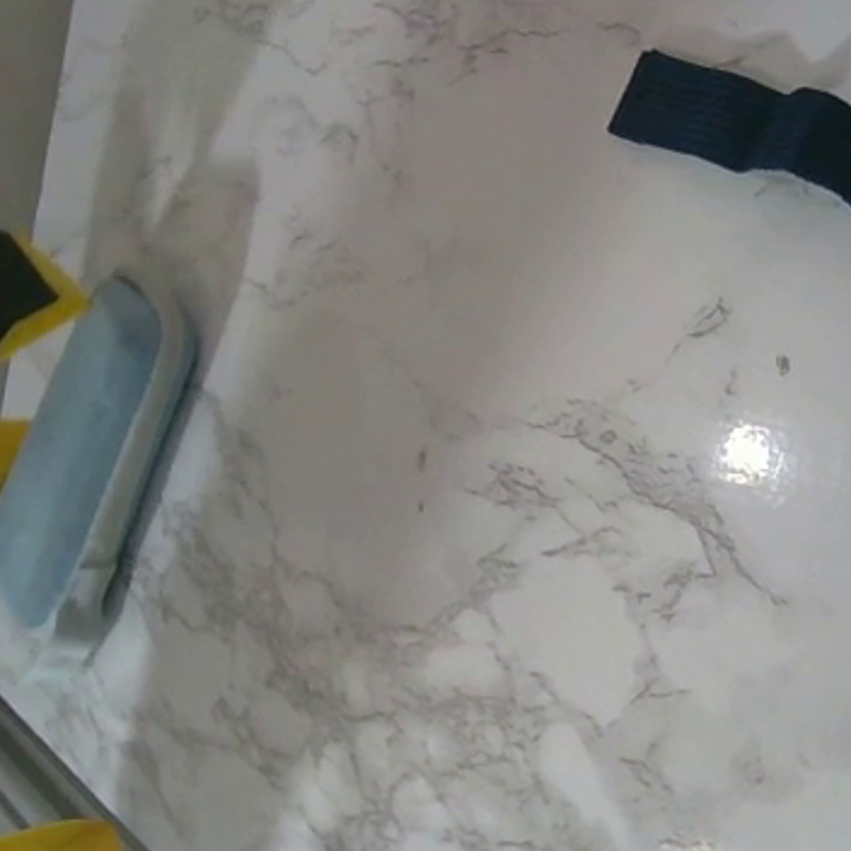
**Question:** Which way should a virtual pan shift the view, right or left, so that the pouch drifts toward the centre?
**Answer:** left

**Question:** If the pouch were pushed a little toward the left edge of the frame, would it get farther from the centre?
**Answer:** yes

